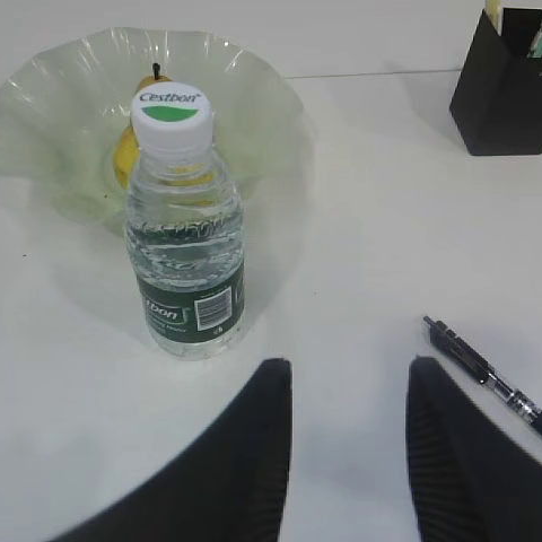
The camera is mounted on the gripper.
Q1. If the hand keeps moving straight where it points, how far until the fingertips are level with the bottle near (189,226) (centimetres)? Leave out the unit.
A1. 14.3

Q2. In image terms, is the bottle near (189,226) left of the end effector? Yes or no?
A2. Yes

